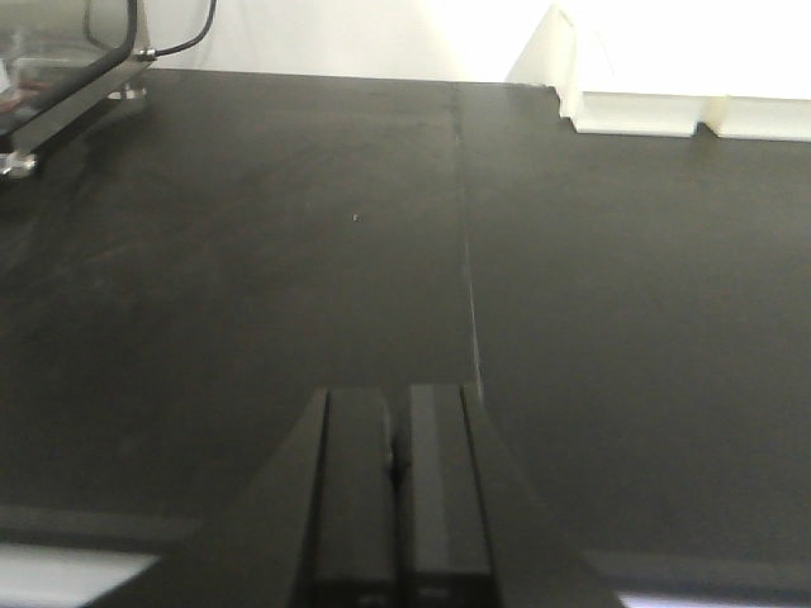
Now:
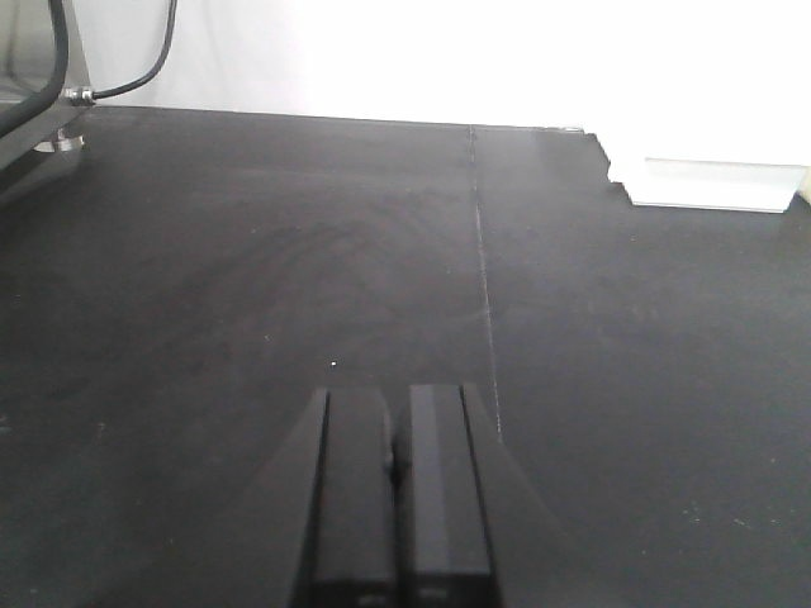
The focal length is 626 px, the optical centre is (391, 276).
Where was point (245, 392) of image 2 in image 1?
[293, 230]
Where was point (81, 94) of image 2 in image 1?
[146, 52]
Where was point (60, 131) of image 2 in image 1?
[126, 83]
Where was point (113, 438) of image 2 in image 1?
[210, 250]
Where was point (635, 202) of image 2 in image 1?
[579, 130]
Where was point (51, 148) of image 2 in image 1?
[120, 97]
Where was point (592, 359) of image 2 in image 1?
[531, 216]
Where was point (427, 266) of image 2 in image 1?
[418, 168]
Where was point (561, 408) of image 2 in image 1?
[507, 239]
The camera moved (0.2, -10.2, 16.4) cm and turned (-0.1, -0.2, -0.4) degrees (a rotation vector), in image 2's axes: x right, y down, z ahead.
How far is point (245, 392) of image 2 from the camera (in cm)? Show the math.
Match in image 1: (293, 230)
Lens distortion: small
Corrected for the turn = (293, 230) rotated by (0.1, 0.2, 0.4) degrees = (296, 228)
Parallax in y = 228 - 392 = -164 px
Pixels from centre = 228 - 276 = -48 px
Depth = (focal length * move down - pixels from centre * move ahead) / parallax = (626 * (-10.2) - (-48) * 16.4) / (-164) = (-6385.2 - (-787.2)) / (-164) = -5598 / (-164) = 34.1 cm
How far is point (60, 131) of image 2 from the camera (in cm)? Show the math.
Match in image 1: (126, 83)
Lens distortion: small
Corrected for the turn = (126, 83) rotated by (0.1, 0.2, 0.4) degrees = (130, 80)
Parallax in x = 130 - 60 = 70 px
Pixels from centre = 130 - 391 = -261 px
Depth = (focal length * move right - pixels from centre * move ahead) / parallax = (626 * 0.2 - (-261) * 16.4) / 70 = (125.2 - (-4280.4)) / 70 = 4405.6 / 70 = 62.9 cm
